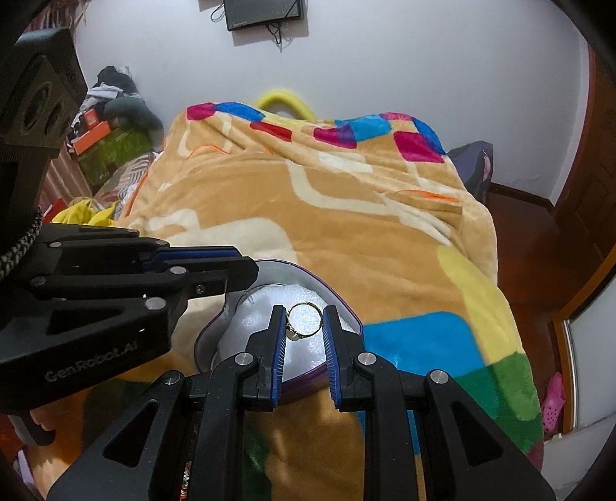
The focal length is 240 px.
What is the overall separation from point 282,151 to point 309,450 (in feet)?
1.61

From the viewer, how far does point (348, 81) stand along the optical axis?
3.223 feet

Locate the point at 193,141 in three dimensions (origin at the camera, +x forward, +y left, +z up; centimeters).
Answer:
(49.5, 26.1, 27.9)

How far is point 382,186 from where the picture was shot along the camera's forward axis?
38.6 cm

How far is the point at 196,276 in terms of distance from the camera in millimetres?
97

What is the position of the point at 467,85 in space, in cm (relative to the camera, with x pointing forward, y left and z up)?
(78.2, -89.4, 90.8)

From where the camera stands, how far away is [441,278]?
0.18 metres

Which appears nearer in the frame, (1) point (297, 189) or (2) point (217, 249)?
(2) point (217, 249)

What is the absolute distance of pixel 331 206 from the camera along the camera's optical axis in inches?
9.67

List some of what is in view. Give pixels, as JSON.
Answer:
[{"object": "pink slipper", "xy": [554, 397]}, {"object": "gold ring", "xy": [303, 322]}]

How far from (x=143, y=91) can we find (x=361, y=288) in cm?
189.7

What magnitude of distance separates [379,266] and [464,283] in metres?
0.08

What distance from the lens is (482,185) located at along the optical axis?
0.92m

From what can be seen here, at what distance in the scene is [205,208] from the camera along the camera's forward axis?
0.26 m

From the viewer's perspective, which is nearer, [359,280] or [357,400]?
[357,400]

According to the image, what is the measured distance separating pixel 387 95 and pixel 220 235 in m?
1.24

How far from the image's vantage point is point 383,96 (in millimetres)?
999

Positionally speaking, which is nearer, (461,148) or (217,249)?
(217,249)
